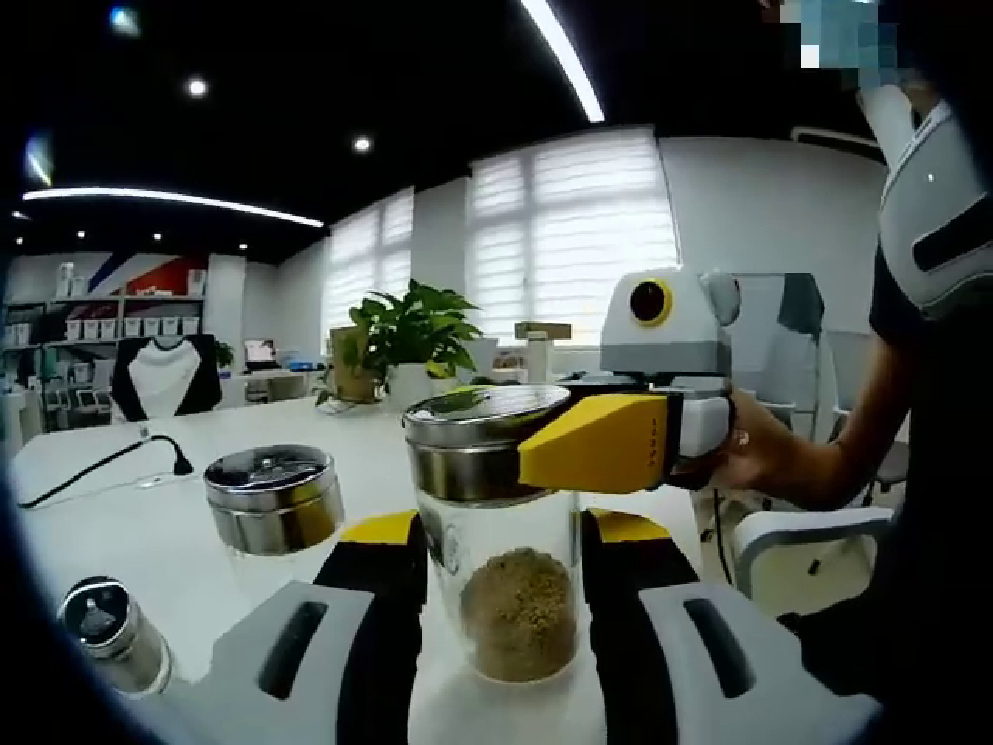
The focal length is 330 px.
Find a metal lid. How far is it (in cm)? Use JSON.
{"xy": [501, 415], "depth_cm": 7.8}
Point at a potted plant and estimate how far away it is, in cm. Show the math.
Position in the image: (415, 334)
Edges: (361, 367), (471, 302)
Apparent span = √((471 - 361)² + (367 - 302)²) = 128 px
Physical span ≈ 35.2 cm
Distance from the camera = focal length · physical span / apparent span = 330 · 35.2 / 128 = 90.8 cm
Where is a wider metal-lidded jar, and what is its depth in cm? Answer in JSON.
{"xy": [501, 534], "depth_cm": 8.1}
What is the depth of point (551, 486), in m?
0.066
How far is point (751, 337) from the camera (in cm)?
161.7
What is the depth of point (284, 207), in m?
3.200
